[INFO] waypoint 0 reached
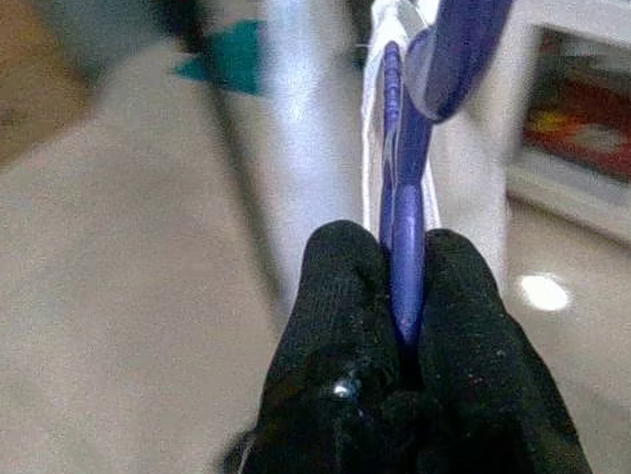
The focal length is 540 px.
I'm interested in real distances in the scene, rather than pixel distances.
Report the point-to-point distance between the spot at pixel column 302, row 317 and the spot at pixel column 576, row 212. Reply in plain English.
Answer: Straight line: 1037 mm.
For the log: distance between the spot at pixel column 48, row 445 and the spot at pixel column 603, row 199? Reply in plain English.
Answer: Around 1006 mm, point to point.
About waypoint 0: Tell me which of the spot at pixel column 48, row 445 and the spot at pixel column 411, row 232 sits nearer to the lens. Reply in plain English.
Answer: It looks like the spot at pixel column 411, row 232 is nearer.
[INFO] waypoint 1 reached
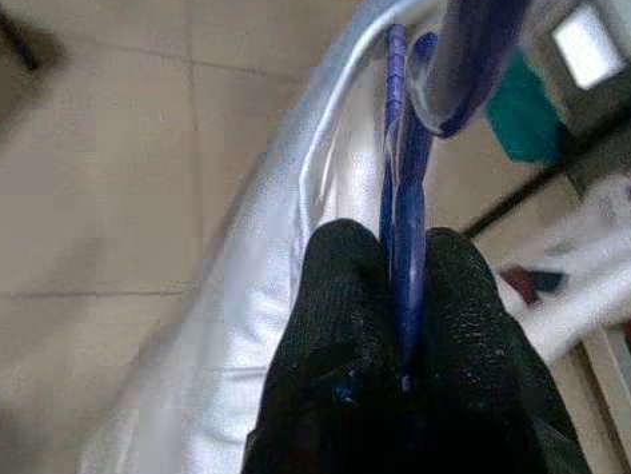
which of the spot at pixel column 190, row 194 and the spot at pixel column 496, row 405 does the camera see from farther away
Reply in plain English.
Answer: I think the spot at pixel column 190, row 194.
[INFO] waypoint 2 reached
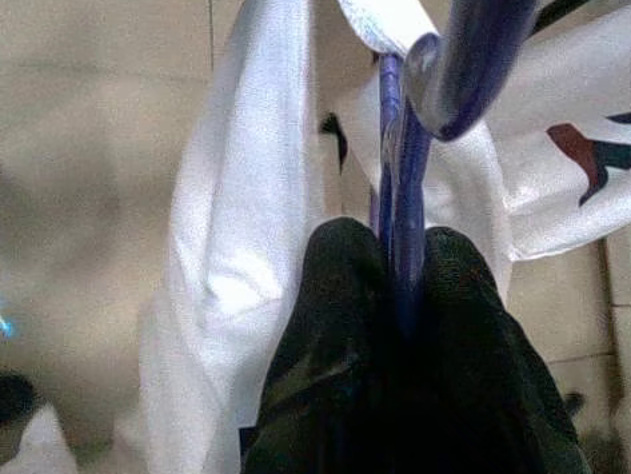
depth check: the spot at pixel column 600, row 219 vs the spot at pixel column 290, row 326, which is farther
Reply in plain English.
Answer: The spot at pixel column 600, row 219 is further away.
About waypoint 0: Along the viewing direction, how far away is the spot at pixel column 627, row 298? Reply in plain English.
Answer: I'd estimate 906 mm.
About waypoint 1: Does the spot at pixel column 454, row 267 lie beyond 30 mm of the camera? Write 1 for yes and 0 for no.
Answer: 1
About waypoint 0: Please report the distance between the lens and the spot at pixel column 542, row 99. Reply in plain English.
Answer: 970 mm, roughly.
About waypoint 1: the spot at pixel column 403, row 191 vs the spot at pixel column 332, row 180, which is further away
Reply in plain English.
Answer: The spot at pixel column 332, row 180 is more distant.
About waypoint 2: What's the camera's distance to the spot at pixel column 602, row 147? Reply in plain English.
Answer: It's roughly 358 mm from the lens.
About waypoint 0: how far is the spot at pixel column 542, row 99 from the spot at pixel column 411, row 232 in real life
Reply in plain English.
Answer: Estimated: 1014 mm.
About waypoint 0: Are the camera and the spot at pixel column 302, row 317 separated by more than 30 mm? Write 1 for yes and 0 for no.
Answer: 1
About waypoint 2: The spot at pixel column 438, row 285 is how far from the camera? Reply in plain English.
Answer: Maybe 74 mm.
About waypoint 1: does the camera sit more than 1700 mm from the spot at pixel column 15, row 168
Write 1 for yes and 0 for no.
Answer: 0
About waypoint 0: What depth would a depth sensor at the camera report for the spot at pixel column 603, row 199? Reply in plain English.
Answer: Somewhere near 941 mm.
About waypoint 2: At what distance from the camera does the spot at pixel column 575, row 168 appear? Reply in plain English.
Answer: 371 mm or so.
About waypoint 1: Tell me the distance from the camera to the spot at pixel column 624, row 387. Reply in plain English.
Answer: That's 1096 mm.
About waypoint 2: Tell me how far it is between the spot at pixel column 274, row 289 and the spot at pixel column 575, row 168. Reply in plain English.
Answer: approx 322 mm
